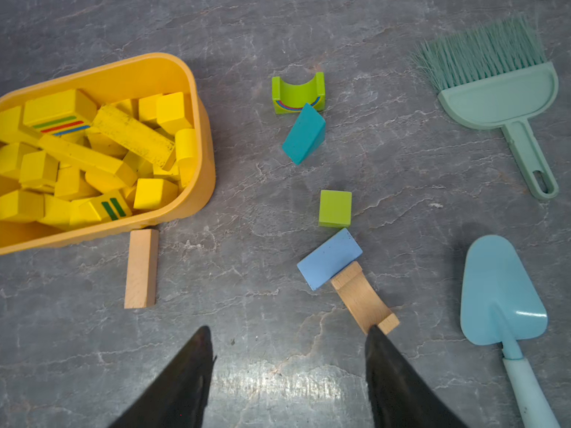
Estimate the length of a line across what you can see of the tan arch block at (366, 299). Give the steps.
True size ≈ 3.0 cm
Edge pixels: (350, 312), (376, 293)
Size in the image = √((376 - 350)² + (312 - 293)²) = 32 px
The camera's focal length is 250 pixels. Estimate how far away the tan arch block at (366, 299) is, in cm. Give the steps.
Depth = focal length × true size / size in the image = 250 × 3.0 / 32 = 23.4 cm
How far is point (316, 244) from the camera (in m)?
0.260
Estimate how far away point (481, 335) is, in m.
0.217
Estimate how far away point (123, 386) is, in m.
0.249
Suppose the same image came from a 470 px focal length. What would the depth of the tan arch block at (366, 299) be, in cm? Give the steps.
Depth = focal length × true size / size in the image = 470 × 3.0 / 32 = 44.1 cm
